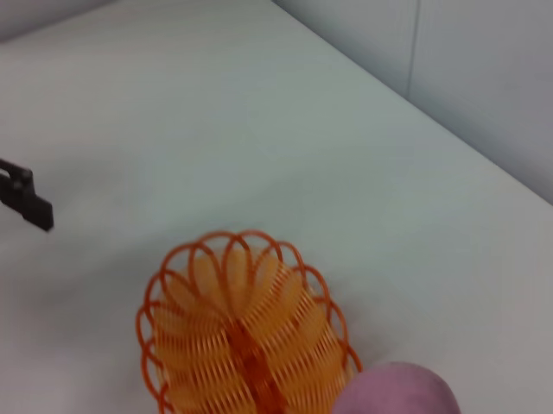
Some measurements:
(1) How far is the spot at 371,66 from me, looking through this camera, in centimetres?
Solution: I'd say 59.7 centimetres.
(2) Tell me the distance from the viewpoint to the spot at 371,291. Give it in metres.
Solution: Close to 0.390 metres.
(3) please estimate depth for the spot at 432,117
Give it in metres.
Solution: The camera is 0.545 metres from the spot at 432,117.
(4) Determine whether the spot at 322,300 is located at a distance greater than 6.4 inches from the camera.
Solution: Yes
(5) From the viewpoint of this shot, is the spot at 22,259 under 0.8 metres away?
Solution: Yes
